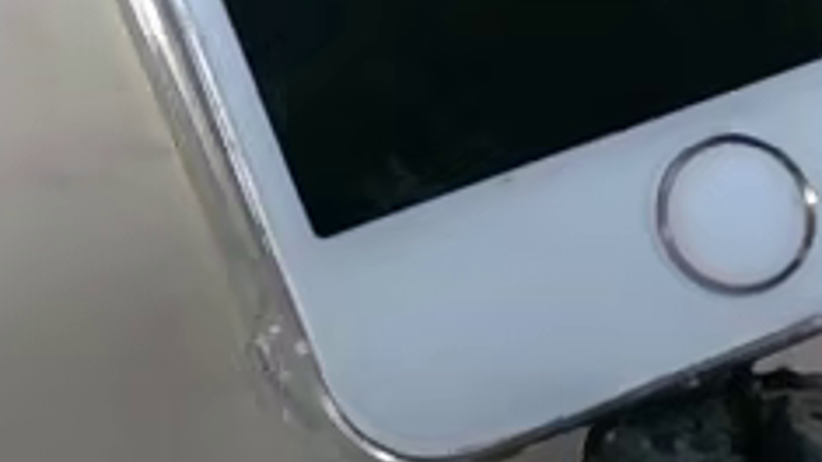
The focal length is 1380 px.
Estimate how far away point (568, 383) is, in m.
0.089
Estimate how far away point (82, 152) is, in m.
0.096
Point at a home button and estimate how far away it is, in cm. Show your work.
Pixel: (739, 211)
Endpoints: (659, 213), (816, 213)
Size in the image = 816 - 659 = 157 px
Physical size ≈ 1.1 cm
Depth = focal length × physical size / size in the image = 1380 × 1.1 / 157 = 9.7 cm
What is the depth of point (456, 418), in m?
0.088
